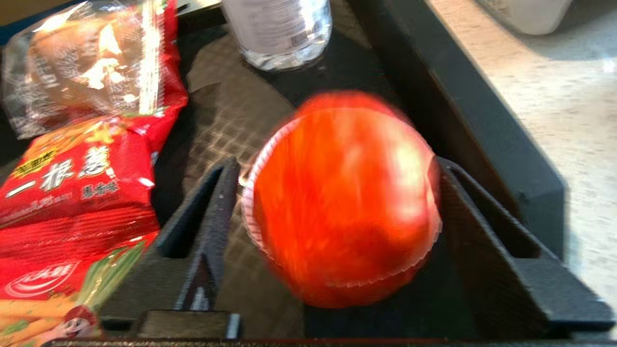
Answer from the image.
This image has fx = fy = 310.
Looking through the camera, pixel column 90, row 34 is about 20 cm away.
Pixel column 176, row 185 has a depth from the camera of 20 cm.
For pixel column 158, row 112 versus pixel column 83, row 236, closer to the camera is pixel column 83, row 236.
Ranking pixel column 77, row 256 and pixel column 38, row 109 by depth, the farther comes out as pixel column 38, row 109.
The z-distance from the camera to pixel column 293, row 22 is 20 cm.
